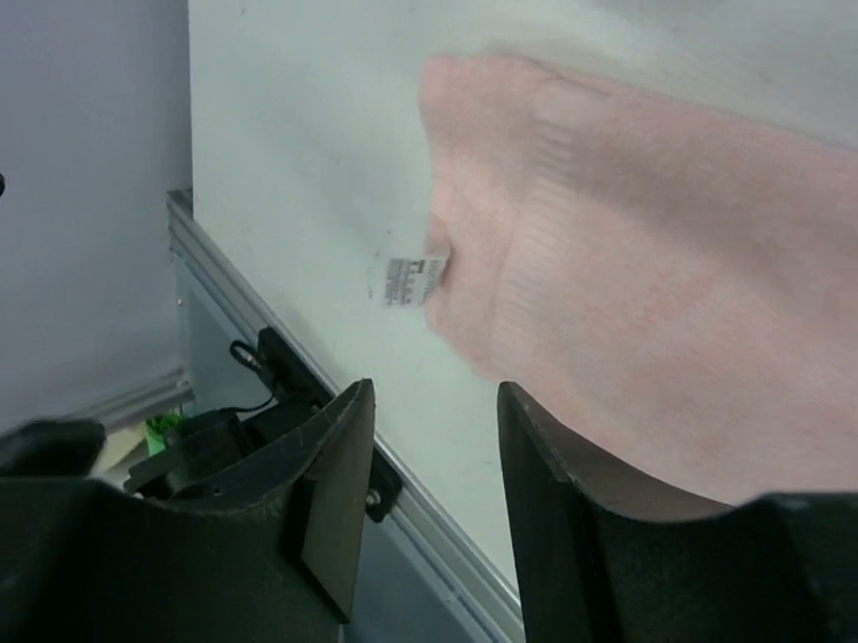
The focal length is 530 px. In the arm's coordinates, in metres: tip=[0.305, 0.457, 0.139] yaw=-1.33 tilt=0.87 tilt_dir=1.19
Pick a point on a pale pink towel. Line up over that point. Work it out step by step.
Pale pink towel: pixel (653, 268)
Spot straight below the gripper: (624, 293)
Offset right in the picture ≈ 0.009 m
Offset up in the picture ≈ 0.013 m
Picture right, in the arm's axes = (cos(yaw), sin(yaw)) = (cos(-1.33), sin(-1.33)) = (0.238, -0.971)
Picture up, in the arm's axes = (-sin(yaw), cos(yaw)) = (0.971, 0.238)
Move = offset right × picture right + offset up × picture up = 0.009 × (0.238, -0.971) + 0.013 × (0.971, 0.238) = (0.015, -0.006) m
New position = tip + move = (0.305, 0.457) + (0.015, -0.006) = (0.320, 0.451) m
Distance to move = √(0.015² + (-0.006)²) = 0.016 m
Already lined up (within 0.02 m)? 0.016 < 0.02, so yes
